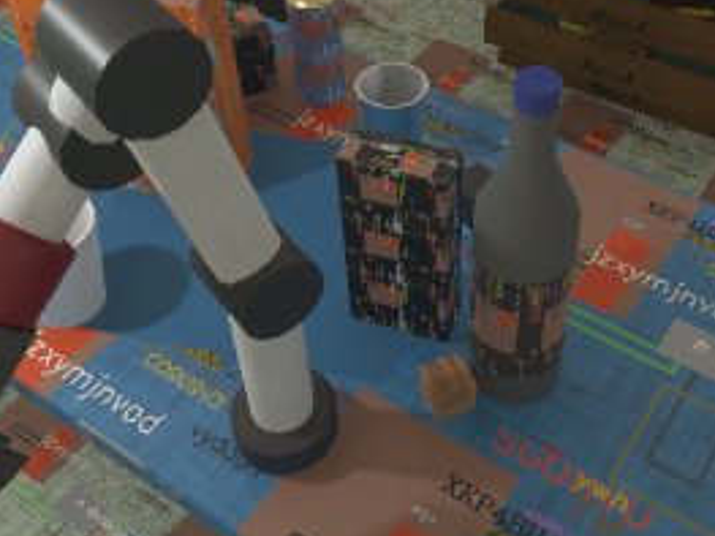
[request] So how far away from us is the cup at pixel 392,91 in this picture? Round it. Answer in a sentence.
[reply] The cup at pixel 392,91 sits 96cm from the camera.
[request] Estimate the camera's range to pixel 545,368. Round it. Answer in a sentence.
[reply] In camera coordinates, pixel 545,368 has a depth of 76cm.
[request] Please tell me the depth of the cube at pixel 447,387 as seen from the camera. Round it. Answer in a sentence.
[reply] The distance from the camera to the cube at pixel 447,387 is 77cm.
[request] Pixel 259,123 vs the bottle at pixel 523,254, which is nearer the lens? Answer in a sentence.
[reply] Depth-wise, of pixel 259,123 and the bottle at pixel 523,254, the nearer is the bottle at pixel 523,254.
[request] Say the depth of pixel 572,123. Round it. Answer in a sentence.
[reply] Relative to the camera, pixel 572,123 sits at a depth of 208cm.
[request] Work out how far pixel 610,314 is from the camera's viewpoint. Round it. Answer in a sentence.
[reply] The z-distance from the camera to pixel 610,314 is 84cm.
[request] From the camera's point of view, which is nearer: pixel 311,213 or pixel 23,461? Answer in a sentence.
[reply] Looking at pixel 311,213 and pixel 23,461, what sits nearer the lens is pixel 23,461.
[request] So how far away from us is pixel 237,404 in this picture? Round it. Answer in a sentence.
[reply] From where the picture was taken, pixel 237,404 is about 77cm away.
